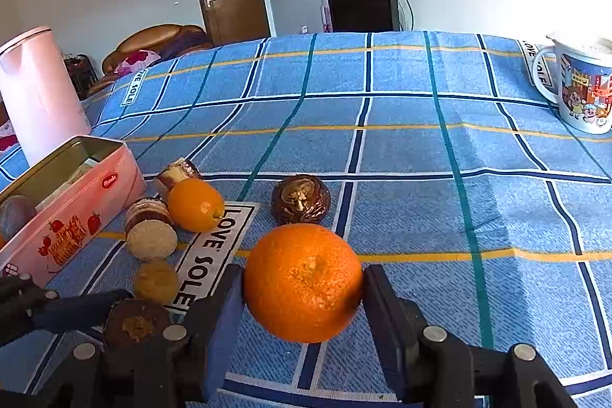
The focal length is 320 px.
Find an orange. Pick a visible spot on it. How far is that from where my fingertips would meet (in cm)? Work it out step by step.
Where the fingertips would meet: pixel (304, 277), depth ≈ 12.9 cm
Orange: pixel (302, 273), depth ≈ 10.4 cm
Ahead = object depth - fingertip depth = 10.4 - 12.9 = -2.5 cm
Right of the fingertips ≈ -0.1 cm
Down from the fingertips ≈ -0.9 cm
Total distance = √(ahead² + right² + down²) = √((-2.5)² + (-0.1)² + (-0.9)²) = 2.7 cm
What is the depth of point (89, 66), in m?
3.170
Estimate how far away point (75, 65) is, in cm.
297.4
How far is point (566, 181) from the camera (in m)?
0.181
